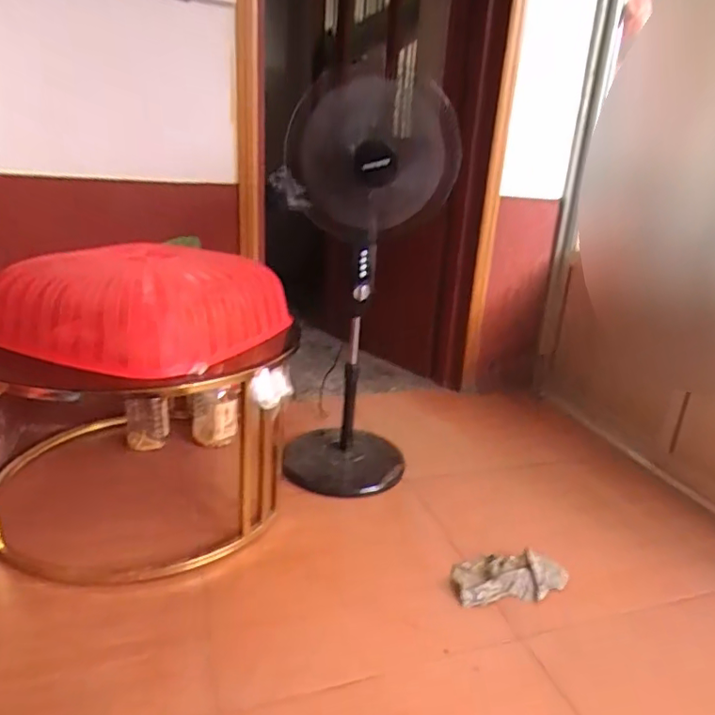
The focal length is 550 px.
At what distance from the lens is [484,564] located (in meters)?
1.270

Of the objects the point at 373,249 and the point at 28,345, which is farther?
the point at 373,249

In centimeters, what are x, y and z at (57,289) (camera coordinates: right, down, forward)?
(-61.6, -14.0, 112.3)

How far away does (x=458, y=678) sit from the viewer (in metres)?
0.992

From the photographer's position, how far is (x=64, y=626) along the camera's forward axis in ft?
3.404

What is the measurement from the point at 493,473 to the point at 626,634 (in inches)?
23.66

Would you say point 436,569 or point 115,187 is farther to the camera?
point 115,187

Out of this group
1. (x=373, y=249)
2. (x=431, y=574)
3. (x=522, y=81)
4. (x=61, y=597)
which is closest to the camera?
(x=61, y=597)

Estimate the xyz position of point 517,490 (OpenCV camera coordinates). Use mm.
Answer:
(473, 392, 1606)

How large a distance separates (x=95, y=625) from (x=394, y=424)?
1.061m

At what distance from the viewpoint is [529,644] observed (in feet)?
3.519

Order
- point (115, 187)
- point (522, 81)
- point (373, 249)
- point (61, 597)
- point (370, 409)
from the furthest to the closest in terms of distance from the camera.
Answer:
point (522, 81) → point (370, 409) → point (115, 187) → point (373, 249) → point (61, 597)

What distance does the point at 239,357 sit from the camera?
3.863 ft

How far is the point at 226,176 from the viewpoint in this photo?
1.527m

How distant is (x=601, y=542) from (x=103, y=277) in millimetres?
1367

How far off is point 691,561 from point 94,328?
1526 millimetres

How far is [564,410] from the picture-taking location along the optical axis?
2.111m

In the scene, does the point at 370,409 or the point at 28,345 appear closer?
the point at 28,345

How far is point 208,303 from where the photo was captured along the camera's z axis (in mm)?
1125

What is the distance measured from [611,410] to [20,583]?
1.954 meters

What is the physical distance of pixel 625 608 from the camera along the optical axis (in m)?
1.205

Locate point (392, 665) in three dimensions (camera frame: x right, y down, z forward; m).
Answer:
(0.066, 0.573, 1.015)

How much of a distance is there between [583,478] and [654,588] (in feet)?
1.571
